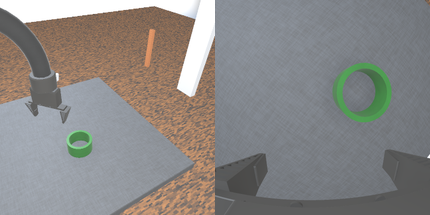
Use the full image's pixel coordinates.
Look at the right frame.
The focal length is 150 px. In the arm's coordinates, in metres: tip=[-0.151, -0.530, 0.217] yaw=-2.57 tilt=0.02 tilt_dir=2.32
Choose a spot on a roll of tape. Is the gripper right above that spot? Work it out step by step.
Roll of tape: at (379, 96)
Spot straight below the gripper: (318, 118)
Error right in the picture ≈ 0.111 m
Error up in the picture ≈ 0.041 m
Picture right, in the arm's axes = (cos(yaw), sin(yaw)) = (cos(-2.57), sin(-2.57)) = (-0.841, -0.541)
Picture up, in the arm's axes = (-sin(yaw), cos(yaw)) = (0.541, -0.841)
Move = error right * picture right + error up * picture up = 0.111 * (-0.841, -0.541) + 0.041 * (0.541, -0.841) = (-0.071, -0.095) m
Goal = tip + move = (-0.151, -0.530) + (-0.071, -0.095) = (-0.222, -0.625) m
Distance to move = sqrt((-0.071)^2 + (-0.095)^2) = 0.119 m
Lined up (within 0.02 m)? 0.119 >= 0.02, so no
